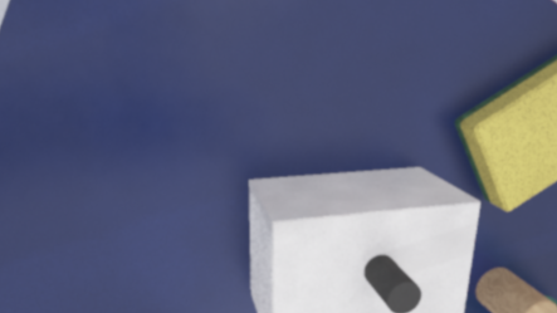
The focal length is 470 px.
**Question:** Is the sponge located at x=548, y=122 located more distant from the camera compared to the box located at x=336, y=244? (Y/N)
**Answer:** Y

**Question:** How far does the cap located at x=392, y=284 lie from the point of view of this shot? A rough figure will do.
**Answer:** 23cm.

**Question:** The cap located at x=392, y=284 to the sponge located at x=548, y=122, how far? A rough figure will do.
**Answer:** Around 17cm.

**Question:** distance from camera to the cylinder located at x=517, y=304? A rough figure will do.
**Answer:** It's about 33cm away.

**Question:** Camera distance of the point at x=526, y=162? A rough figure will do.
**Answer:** The depth is 32cm.

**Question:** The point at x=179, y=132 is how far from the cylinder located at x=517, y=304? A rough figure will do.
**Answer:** 26cm

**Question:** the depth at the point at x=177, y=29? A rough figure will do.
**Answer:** It's 27cm away.

